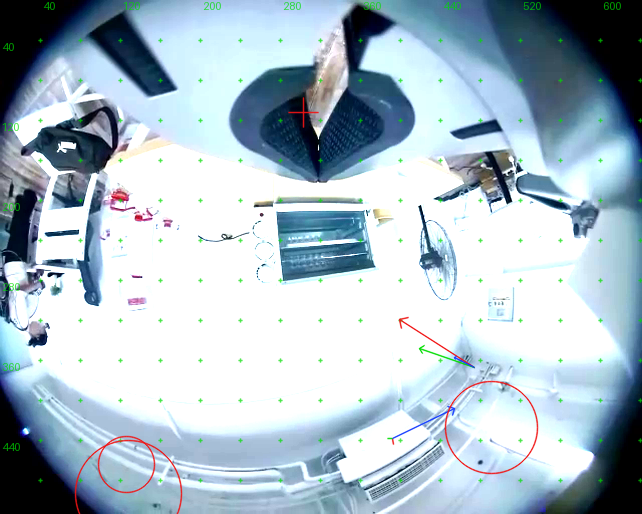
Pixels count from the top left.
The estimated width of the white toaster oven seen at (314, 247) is 25 cm.
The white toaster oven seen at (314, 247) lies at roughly 49 cm from the camera.
